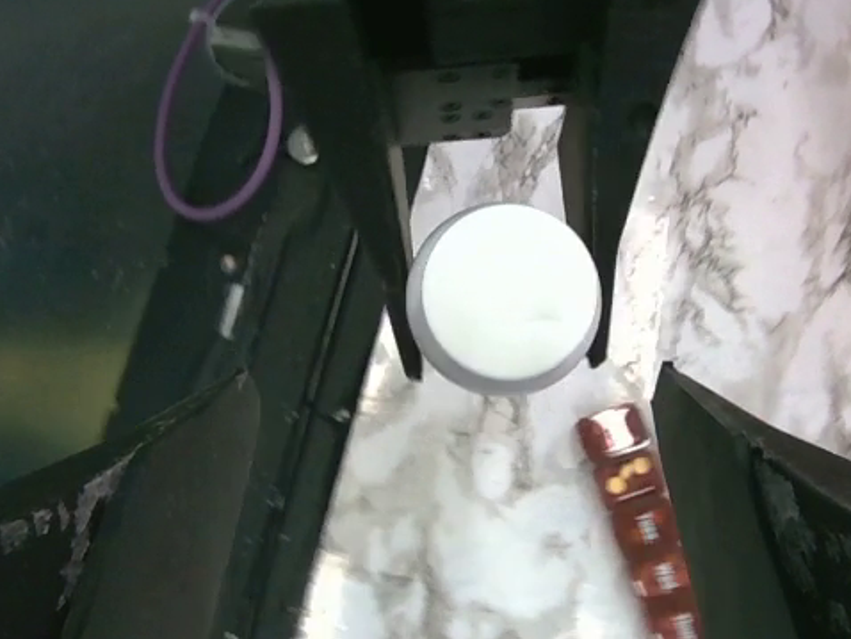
Operator: For my lab report, what is the width of the white cap located at <502, 292>?
Robot: 4.7cm.
Operator: So how far away from us is the white cap located at <502, 292> in this picture?
Robot: 15.1cm.
